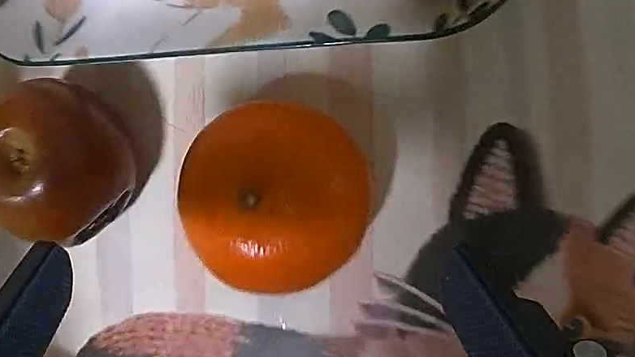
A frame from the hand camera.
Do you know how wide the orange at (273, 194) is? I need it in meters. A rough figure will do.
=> 0.06 m
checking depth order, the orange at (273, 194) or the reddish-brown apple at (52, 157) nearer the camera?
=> The orange
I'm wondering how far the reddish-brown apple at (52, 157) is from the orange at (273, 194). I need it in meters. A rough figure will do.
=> 0.08 m
